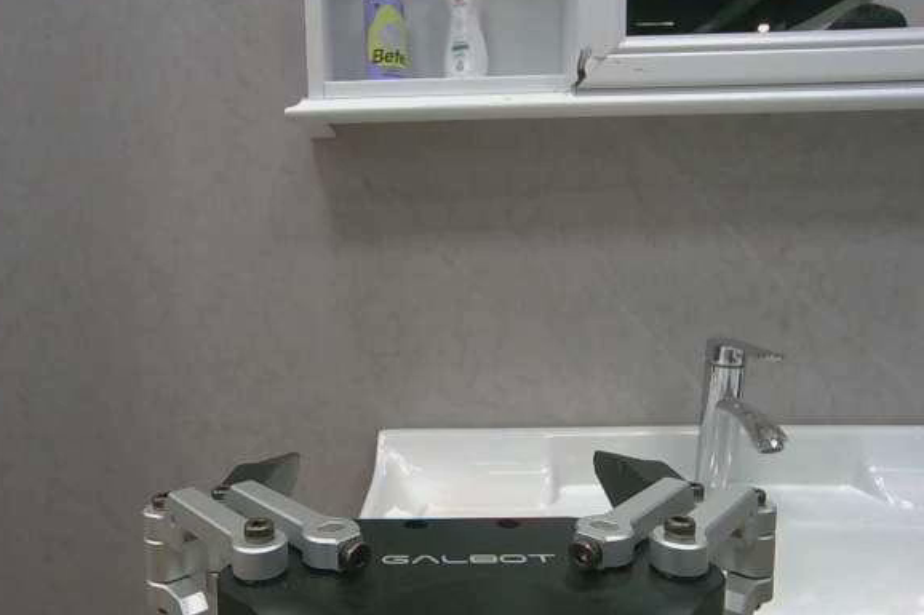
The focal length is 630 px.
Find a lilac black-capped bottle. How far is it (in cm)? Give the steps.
Pixel: (386, 11)
Edge pixels: (365, 23), (406, 23)
Size in the image = 406 - 365 = 41 px
Real size ≈ 4.4 cm
Distance = focal length × real size / size in the image = 630 × 4.4 / 41 = 67.6 cm
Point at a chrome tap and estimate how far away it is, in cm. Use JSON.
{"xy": [726, 416], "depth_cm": 68.4}
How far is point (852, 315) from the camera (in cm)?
75.5
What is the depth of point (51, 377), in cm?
80.6
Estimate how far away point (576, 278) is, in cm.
76.0
